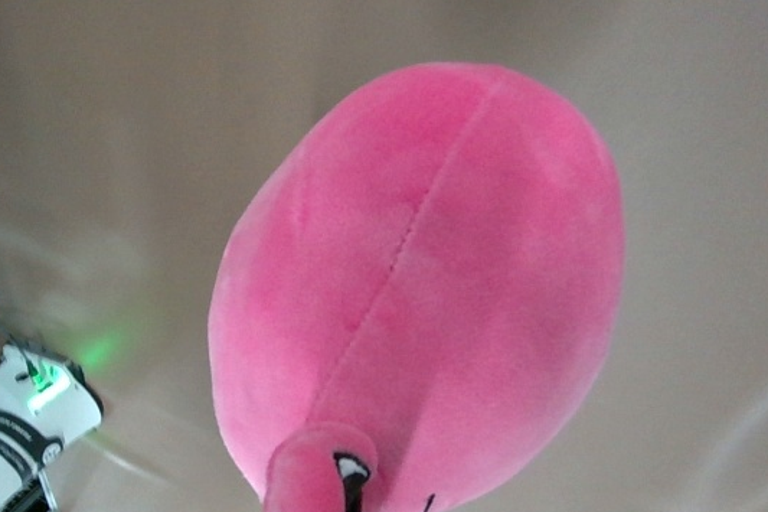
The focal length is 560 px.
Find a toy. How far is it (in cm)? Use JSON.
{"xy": [424, 296], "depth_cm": 15.3}
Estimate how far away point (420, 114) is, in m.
0.173
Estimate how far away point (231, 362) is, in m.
0.169
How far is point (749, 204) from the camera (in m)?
0.400
